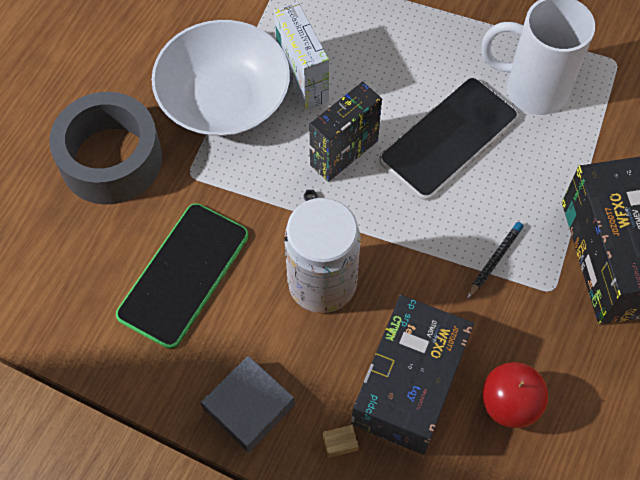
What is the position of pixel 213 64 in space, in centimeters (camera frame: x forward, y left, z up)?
(110.9, 11.7, 19.3)

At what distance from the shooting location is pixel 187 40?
3.580 feet

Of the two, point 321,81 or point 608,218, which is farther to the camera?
point 321,81

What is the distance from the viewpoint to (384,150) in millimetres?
1059

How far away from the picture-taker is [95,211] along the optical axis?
1.04 m

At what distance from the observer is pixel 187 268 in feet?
3.28

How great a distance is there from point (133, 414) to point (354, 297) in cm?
24.1

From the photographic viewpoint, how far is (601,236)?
938 millimetres

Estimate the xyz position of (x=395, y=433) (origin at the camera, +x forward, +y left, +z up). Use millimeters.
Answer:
(903, -68, -174)

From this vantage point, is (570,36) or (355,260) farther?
(570,36)

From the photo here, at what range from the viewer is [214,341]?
97.7 centimetres

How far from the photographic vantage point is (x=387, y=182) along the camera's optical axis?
1.05 metres

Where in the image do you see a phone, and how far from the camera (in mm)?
[448, 138], 1065 mm

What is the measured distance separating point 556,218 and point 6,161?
578mm

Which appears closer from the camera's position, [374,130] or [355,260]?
[355,260]

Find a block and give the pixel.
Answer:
(340, 441)

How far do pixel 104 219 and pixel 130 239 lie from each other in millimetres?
36

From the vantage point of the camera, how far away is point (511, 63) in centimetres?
107.7

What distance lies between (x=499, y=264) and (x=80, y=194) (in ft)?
1.42
